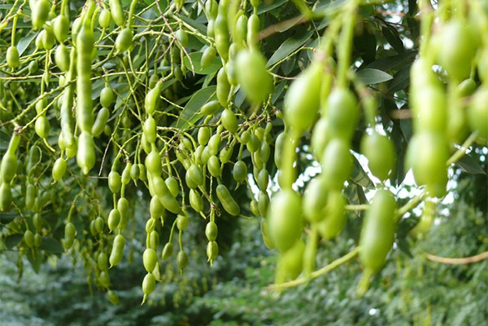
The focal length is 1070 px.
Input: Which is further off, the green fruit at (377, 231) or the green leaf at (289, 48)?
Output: The green leaf.
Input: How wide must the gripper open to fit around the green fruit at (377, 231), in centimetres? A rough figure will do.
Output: Approx. 1 centimetre.
